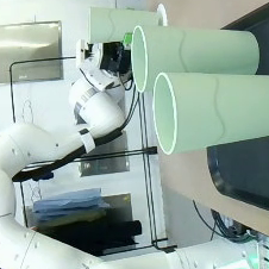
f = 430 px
Query: please estimate depth for the spot at pixel 223,48
Measure in m. A rough figure will do.
Result: Roughly 0.5m.
Query: please estimate depth for the spot at pixel 19,74
Measure in m. A rough figure will do.
Result: Roughly 4.1m.
Query: please estimate depth for the spot at pixel 142,129
Measure in m. A rough figure will do.
Result: Roughly 4.3m.
Query: please estimate depth for the spot at pixel 131,228
Measure in m. A rough figure will do.
Result: Roughly 4.2m.
Query: please estimate depth for the spot at pixel 90,99
Measure in m. A rough figure will do.
Result: Roughly 1.2m.
